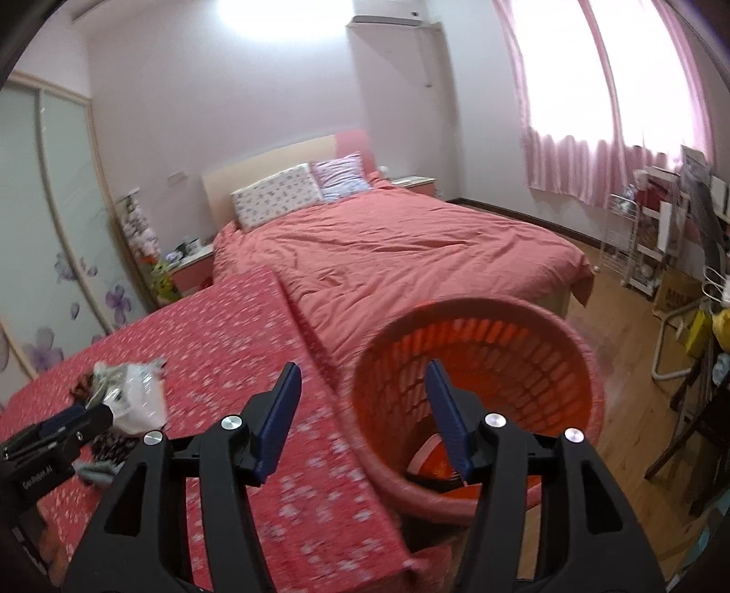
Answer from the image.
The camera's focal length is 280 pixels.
camera to the spot at (289, 272) distance pls
Give it in metres. Round it.
Answer:
1.1m
How far into the scene is the spot at (539, 173), counting from the camera? Give it in metres. Round it.
Answer:
1.9m
Which one is more in the foreground, the spot at (155, 122) or the spot at (592, 280)?
Answer:
the spot at (592, 280)
Quick one: the spot at (204, 278) nearer the lens than the spot at (598, 273)?
Answer:
no
Checking: how far is the spot at (565, 265) from my camera right now? Give it in metres. Round it.
Answer:
0.8m
From the spot at (598, 273), how far is the spot at (204, 278)? Give it in metres. Round it.
Answer:
2.9m
How far is the spot at (289, 272) from the spot at (155, 122)? Give it in metres. Round it.
Answer:
2.0m
